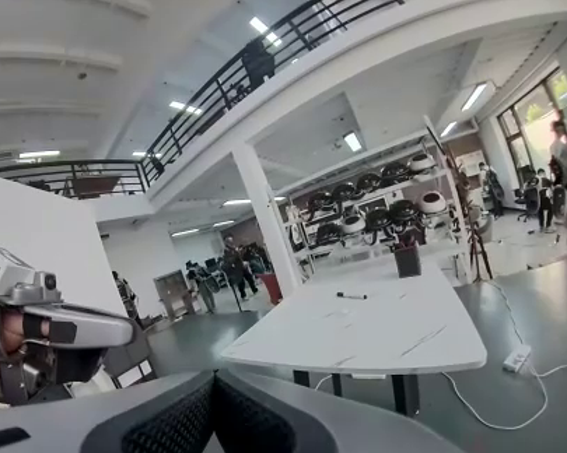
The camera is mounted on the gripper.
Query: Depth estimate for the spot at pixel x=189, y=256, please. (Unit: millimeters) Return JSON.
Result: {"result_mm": 5017}
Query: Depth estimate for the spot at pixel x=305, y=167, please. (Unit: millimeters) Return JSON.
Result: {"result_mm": 5414}
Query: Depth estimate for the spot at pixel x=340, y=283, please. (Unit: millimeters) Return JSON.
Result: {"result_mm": 1051}
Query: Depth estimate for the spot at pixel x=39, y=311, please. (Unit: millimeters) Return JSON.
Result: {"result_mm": 90}
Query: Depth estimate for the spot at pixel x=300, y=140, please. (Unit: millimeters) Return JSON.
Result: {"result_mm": 4057}
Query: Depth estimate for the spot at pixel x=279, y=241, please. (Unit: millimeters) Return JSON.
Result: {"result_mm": 2782}
